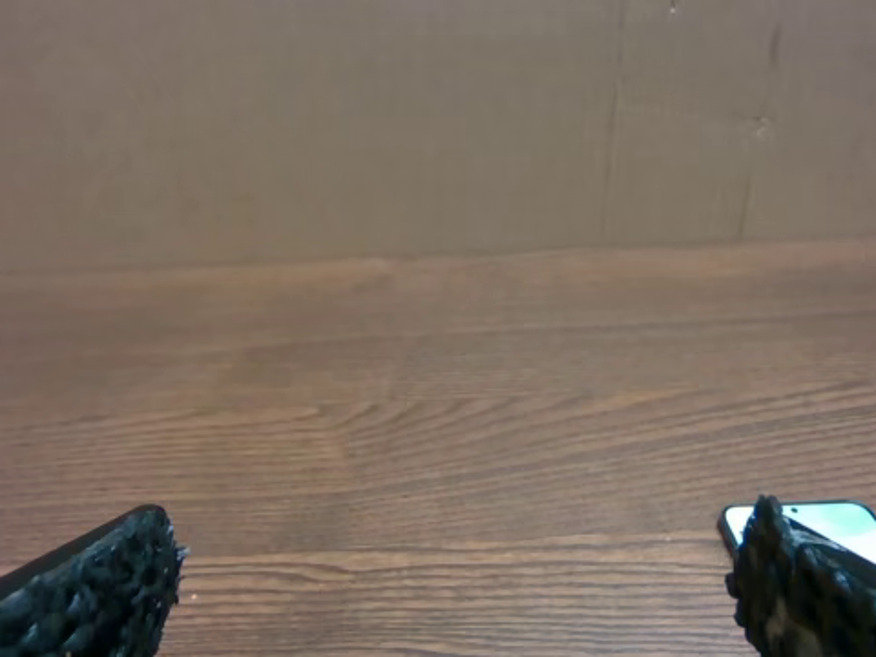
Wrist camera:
how far left-right is the phone relative to the hand

7 inches to the right

what's the forward distance to the phone from the fingertips along the approach axis

6 inches

